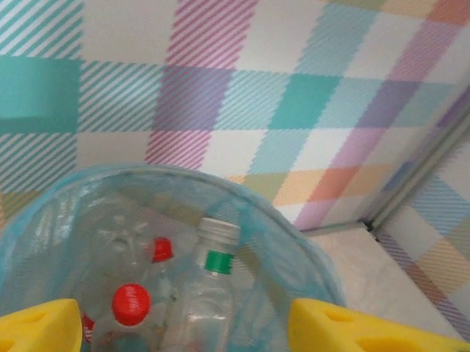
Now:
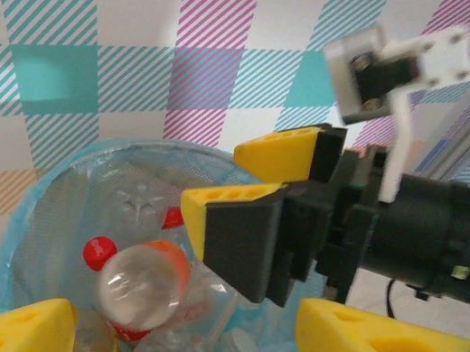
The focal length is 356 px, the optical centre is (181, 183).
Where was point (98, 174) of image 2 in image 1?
[82, 204]
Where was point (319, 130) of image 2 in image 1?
moved
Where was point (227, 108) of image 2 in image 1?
[212, 130]
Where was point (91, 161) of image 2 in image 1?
[77, 190]
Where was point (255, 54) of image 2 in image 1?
[244, 75]
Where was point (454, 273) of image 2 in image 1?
moved
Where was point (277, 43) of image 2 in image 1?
[266, 65]
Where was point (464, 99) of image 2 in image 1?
[427, 124]
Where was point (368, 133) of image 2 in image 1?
[341, 155]
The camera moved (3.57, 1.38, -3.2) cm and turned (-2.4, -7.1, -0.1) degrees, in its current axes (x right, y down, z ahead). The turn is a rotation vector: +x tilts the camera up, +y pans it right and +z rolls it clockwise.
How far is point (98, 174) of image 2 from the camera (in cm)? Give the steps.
In image 1: (82, 204)
Lens distortion: small
With the camera's turn undone = (82, 204) rotated by (2.4, 7.1, 0.1) degrees = (128, 189)
Parallax in x = 128 - 98 = 30 px
Pixels from centre = 128 - 181 = -53 px
Depth = (focal length * move right - pixels from centre * move ahead) / parallax = (356 * 3.57 - (-53) * (-3.2)) / 30 = (1270.92 - 169.6) / 30 = 1101.32 / 30 = 36.7 cm
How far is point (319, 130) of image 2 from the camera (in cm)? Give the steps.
In image 1: it moved, so can't triangulate
Estimated depth: about 24.3 cm
